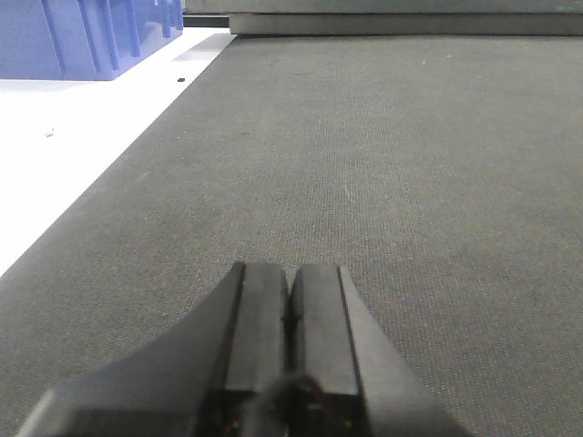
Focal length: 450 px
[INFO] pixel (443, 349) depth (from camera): 24.2 centimeters
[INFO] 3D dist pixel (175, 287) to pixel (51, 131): 40.6 centimeters
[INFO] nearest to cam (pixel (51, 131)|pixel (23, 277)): pixel (23, 277)
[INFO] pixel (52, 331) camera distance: 26.2 centimeters
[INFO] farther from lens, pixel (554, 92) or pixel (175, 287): pixel (554, 92)
